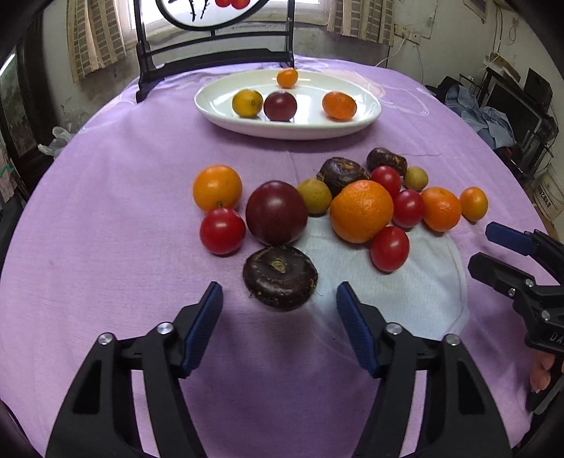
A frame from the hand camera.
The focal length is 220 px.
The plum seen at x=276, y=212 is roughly 0.038m across.
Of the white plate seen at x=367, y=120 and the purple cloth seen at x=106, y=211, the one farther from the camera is the white plate.
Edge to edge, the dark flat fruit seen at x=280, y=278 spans 0.041m.
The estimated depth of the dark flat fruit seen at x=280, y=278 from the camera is 0.111m.
